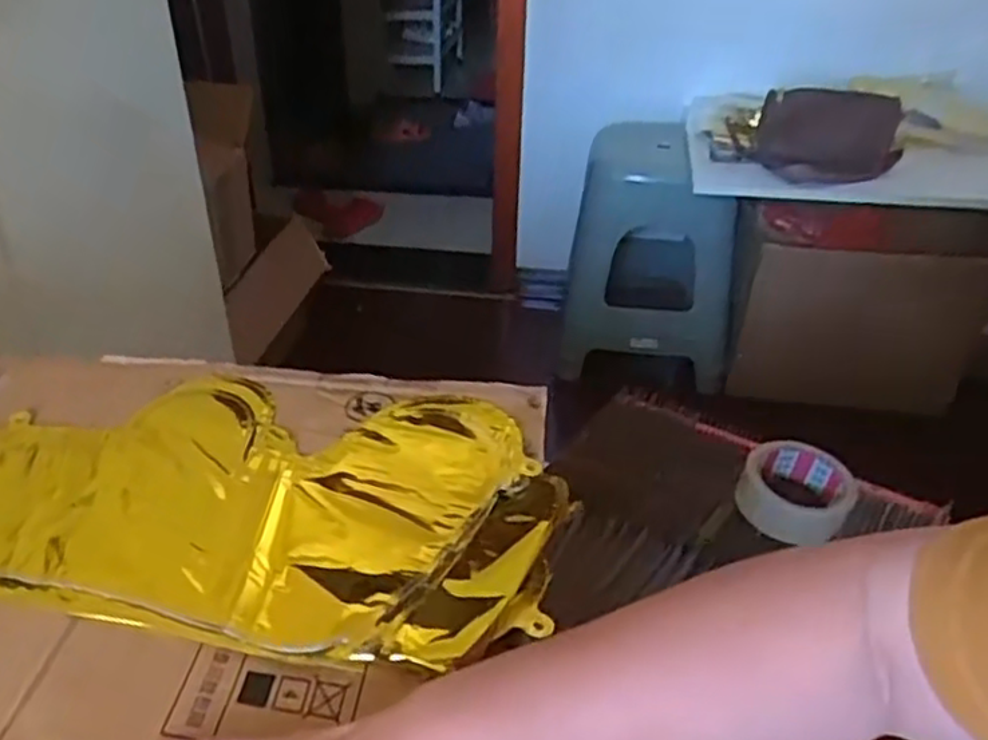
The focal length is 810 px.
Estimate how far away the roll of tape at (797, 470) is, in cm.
80.1
